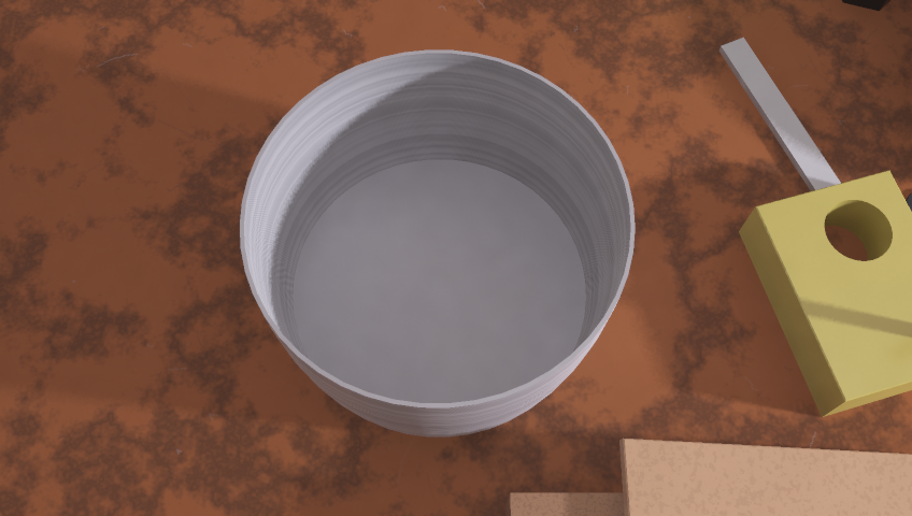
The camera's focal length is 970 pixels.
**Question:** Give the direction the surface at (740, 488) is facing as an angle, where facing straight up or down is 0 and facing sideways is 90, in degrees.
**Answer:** 14°

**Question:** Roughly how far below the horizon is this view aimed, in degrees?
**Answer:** 67°

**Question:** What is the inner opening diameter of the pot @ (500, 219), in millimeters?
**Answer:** 144 mm

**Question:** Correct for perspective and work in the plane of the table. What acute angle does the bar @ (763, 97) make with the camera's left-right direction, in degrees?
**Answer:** 66°

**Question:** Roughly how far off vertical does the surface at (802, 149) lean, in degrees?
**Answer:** 90°

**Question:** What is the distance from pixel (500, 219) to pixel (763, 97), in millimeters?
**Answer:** 144 mm

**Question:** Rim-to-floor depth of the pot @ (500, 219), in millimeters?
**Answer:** 76 mm

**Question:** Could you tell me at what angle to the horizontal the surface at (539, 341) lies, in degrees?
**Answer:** 0°

